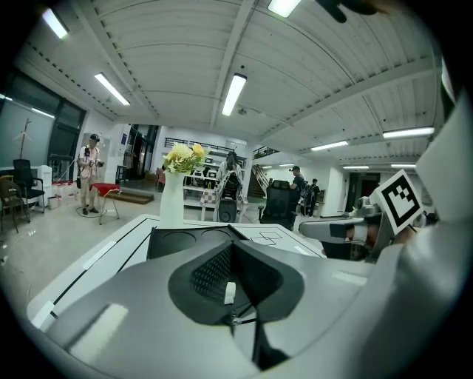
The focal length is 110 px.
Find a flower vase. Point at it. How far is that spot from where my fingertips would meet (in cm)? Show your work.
Where the fingertips would meet: at (241, 239), depth: about 11.0 cm
Flower vase: at (171, 213), depth: about 36.3 cm
Forward = object depth - fingertip depth = 36.3 - 11.0 = 25.3 cm
Right of the fingertips: about -23.0 cm
Down from the fingertips: about 3.9 cm
Distance = sqrt(forward^2 + right^2 + down^2) = sqrt(25.3^2 + (-23.0)^2 + 3.9^2) = 34.4 cm
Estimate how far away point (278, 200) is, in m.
2.061
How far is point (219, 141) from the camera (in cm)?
538.1
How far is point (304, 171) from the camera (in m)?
5.181
